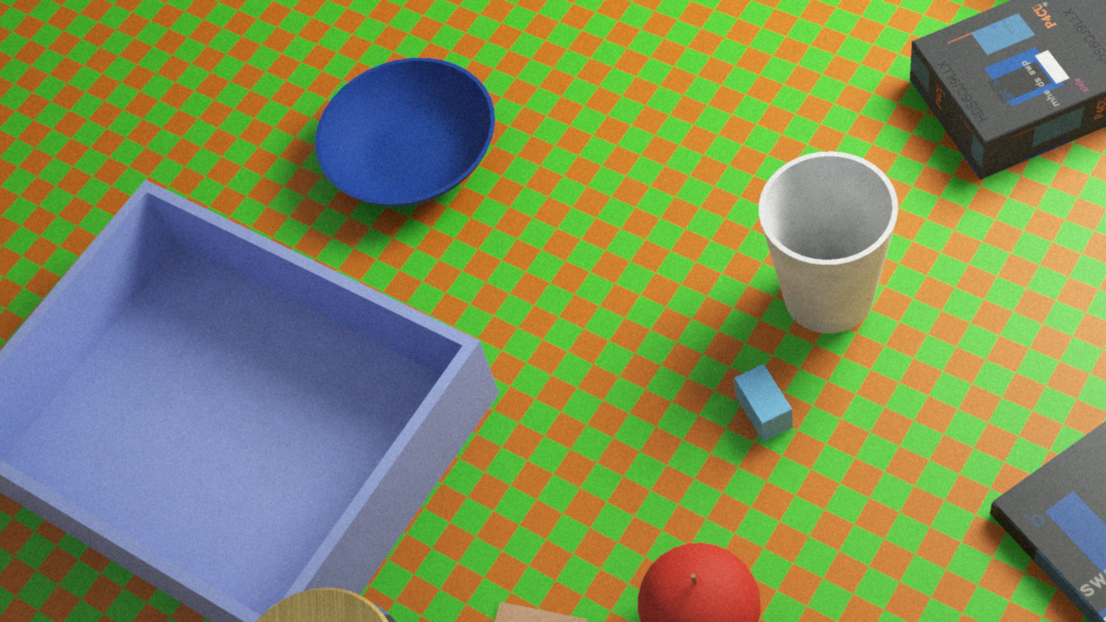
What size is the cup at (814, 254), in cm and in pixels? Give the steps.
Real size ≈ 10.9 cm
Edge pixels: (796, 321), (843, 152)
Apparent size = √((843 - 796)² + (321 - 152)²) = 175 px
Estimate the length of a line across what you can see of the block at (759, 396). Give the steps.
Real size ≈ 4.1 cm
Edge pixels: (745, 372), (781, 432)
Apparent size = √((781 - 745)² + (432 - 372)²) = 70 px
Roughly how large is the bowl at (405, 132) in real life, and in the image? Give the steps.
Real size ≈ 12.0 cm
Edge pixels: (316, 132), (492, 132)
Apparent size = 492 - 316 = 176 px
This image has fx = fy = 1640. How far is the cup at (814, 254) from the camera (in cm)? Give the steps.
Distance from the camera = focal length · real size / apparent size = 1640 · 10.9 / 175 = 102.1 cm
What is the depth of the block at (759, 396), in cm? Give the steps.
Distance from the camera = focal length · real size / apparent size = 1640 · 4.1 / 70 = 96.1 cm
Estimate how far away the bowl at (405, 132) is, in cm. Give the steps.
Distance from the camera = focal length · real size / apparent size = 1640 · 12.0 / 176 = 111.8 cm
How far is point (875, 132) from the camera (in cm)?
107.1
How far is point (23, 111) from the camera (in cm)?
119.4
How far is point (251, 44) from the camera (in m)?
1.194
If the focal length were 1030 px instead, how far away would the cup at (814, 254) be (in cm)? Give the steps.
Distance from the camera = focal length · real size / apparent size = 1030 · 10.9 / 175 = 64.2 cm
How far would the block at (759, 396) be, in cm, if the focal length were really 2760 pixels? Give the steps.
Distance from the camera = focal length · real size / apparent size = 2760 · 4.1 / 70 = 161.7 cm
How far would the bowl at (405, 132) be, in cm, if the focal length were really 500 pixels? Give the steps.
Distance from the camera = focal length · real size / apparent size = 500 · 12.0 / 176 = 34.1 cm
